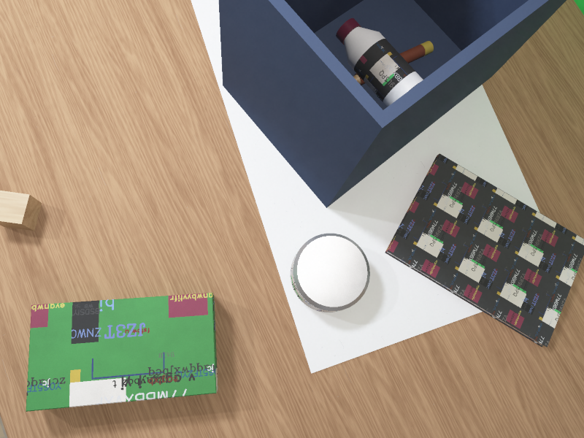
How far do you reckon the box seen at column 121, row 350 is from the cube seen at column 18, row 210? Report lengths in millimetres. roughly 182 mm
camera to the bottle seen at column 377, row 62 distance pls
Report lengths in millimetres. roughly 552 mm
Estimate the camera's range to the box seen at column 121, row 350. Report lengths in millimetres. roughly 457 mm
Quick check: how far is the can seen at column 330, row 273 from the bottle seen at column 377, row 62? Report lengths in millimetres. roughly 255 mm
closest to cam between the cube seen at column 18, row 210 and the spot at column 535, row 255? the cube seen at column 18, row 210
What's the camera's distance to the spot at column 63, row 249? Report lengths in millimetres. roughly 512 mm
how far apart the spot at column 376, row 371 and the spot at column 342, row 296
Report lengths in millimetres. roughly 97 mm
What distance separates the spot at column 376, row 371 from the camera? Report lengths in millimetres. roughly 519 mm
